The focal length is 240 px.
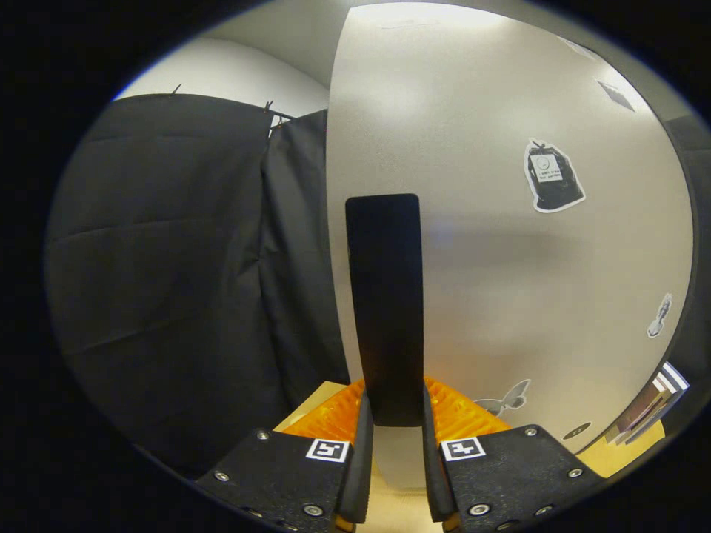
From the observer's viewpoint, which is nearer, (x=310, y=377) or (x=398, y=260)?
(x=398, y=260)

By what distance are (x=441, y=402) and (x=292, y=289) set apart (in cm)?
87.4

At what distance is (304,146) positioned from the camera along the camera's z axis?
95.0cm

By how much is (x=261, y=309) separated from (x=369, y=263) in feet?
3.011

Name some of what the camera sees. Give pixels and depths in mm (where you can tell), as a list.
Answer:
- black door handle (385, 303): 99 mm
- cabinet door (512, 244)

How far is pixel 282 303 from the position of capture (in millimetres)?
905

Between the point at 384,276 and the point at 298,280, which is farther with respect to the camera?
the point at 298,280

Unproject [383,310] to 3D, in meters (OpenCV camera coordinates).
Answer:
(0.011, 0.021, 0.100)

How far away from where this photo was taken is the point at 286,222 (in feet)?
3.086

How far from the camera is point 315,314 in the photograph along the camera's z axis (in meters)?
0.912

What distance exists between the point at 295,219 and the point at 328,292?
1.180ft

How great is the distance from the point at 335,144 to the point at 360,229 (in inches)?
2.79

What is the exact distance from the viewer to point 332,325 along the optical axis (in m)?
0.901

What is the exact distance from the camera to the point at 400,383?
10.4 cm

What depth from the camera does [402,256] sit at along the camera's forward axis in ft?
0.309

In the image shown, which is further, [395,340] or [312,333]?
[312,333]

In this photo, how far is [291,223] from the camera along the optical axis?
37.12 inches

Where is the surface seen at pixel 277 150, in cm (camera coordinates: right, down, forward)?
(-39.1, -61.4, 97.5)
